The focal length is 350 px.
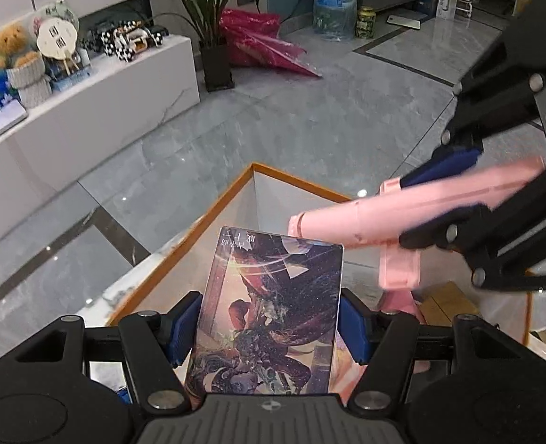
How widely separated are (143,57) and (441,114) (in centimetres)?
122.8

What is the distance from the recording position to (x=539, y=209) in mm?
100

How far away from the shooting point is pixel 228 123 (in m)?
1.31

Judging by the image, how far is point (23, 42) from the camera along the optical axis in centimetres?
82.9

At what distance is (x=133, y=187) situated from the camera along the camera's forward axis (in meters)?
1.09

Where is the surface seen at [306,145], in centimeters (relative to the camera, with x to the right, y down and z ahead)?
(11.8, -26.6, 120.7)

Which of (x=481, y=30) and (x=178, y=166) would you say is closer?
(x=178, y=166)

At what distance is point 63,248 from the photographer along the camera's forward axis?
3.036 ft

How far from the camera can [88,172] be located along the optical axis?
1153 millimetres

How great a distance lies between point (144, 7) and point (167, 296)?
143.9cm

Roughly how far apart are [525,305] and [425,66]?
1.86m

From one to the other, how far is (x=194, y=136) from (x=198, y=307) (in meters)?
1.21

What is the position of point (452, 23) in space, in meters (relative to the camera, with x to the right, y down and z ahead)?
(1.574, -1.726, 2.434)

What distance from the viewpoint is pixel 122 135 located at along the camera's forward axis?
3.935ft

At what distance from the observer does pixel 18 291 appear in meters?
0.82

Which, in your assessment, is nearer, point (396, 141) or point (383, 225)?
point (383, 225)

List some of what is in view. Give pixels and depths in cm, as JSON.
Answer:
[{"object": "card", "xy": [269, 314], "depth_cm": 13.1}]

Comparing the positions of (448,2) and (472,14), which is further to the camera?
(472,14)
